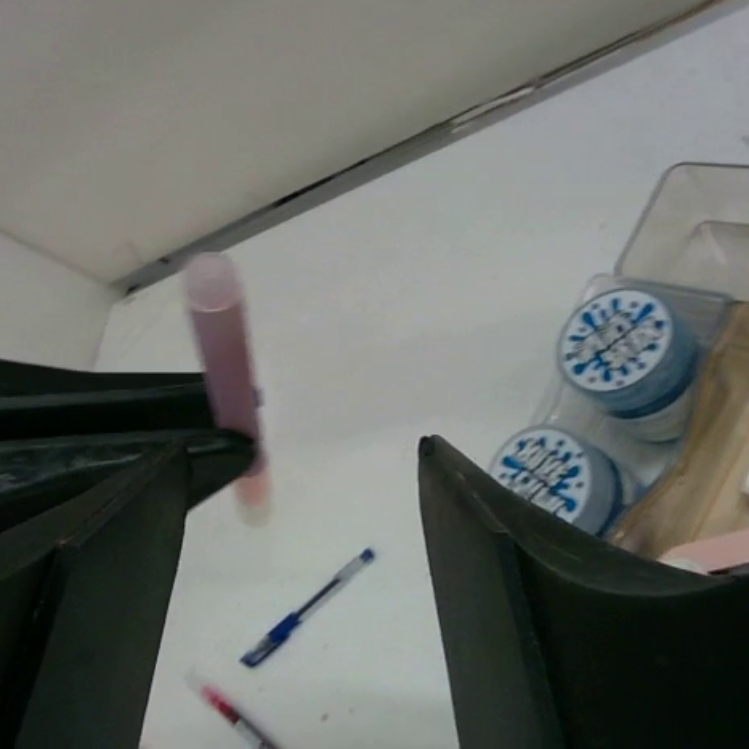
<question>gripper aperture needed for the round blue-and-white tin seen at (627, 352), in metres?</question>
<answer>approximately 0.073m</answer>
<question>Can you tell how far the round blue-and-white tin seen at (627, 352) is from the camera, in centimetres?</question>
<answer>approximately 32.0cm</answer>
